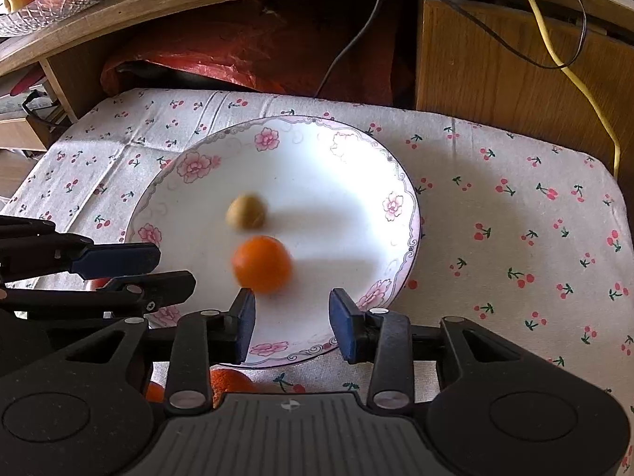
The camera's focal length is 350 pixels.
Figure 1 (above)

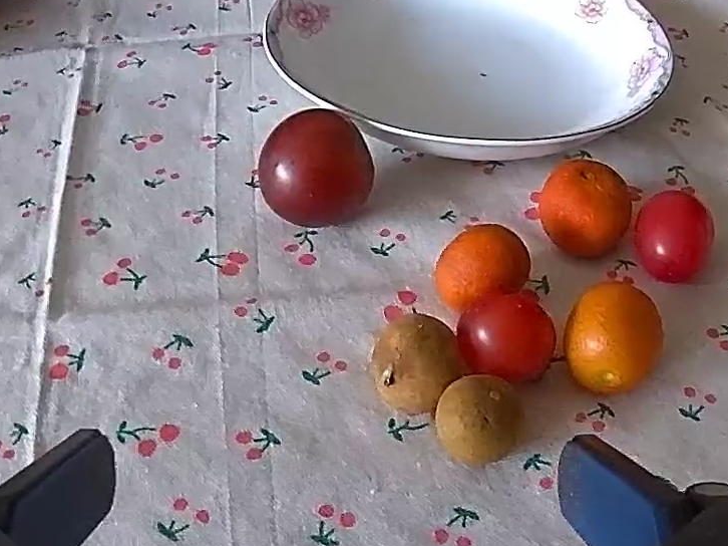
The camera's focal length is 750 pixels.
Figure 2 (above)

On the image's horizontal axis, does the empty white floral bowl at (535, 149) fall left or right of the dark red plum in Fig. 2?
right
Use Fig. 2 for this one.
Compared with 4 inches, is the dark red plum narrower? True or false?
true
